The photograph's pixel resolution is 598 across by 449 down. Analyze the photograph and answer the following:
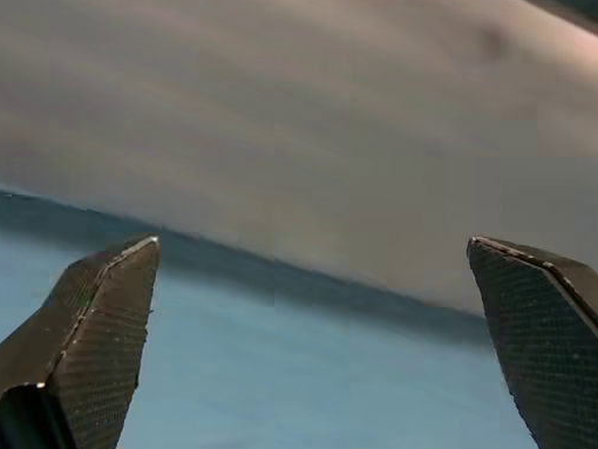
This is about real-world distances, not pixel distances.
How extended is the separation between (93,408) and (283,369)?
0.299m

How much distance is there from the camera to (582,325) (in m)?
0.069

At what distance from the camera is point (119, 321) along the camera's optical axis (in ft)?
0.261

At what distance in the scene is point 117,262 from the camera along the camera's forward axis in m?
0.080

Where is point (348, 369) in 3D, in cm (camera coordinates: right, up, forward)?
(4.1, -12.2, 39.2)

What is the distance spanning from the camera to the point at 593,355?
0.219 feet

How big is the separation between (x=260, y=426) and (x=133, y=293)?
224 millimetres

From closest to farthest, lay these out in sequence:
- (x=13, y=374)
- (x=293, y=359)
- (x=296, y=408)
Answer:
(x=13, y=374) → (x=296, y=408) → (x=293, y=359)

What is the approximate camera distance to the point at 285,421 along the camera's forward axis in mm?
296

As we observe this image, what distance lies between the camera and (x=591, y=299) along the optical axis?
71 millimetres

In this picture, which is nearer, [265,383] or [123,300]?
[123,300]

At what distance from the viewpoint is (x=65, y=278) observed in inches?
2.92

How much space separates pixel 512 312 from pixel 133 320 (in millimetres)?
72

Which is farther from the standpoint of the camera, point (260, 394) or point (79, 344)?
point (260, 394)

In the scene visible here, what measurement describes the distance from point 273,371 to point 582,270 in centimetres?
29.7

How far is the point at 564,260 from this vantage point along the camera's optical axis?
0.263 feet

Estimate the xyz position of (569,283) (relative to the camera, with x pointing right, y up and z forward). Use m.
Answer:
(0.042, -0.009, 0.074)

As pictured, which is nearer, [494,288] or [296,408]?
[494,288]

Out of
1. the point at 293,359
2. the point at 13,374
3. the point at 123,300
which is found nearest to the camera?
the point at 13,374

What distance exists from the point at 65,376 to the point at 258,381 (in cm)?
28.4

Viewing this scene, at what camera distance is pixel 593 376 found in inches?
2.63

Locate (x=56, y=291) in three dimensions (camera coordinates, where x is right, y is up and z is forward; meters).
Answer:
(-0.039, -0.011, 0.071)
